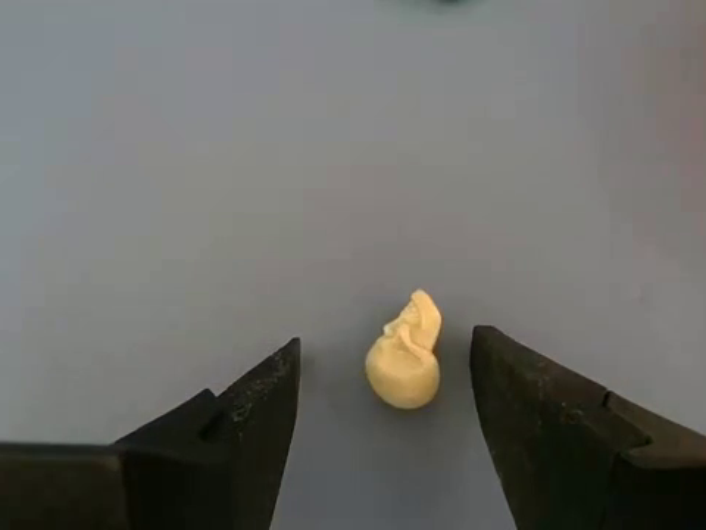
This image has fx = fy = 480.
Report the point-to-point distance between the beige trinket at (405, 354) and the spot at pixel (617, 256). 6.0 cm
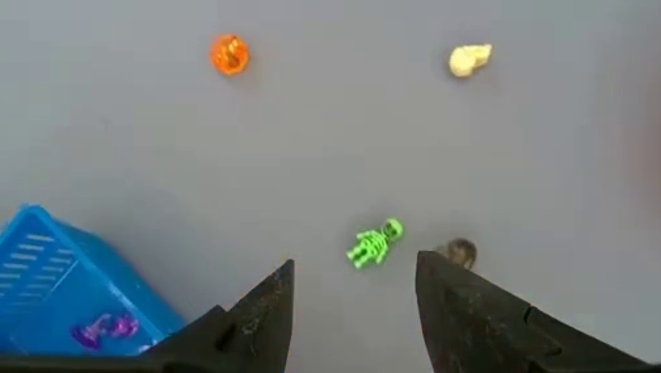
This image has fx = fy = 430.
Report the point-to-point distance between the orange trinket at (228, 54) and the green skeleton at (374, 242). 14.5 cm
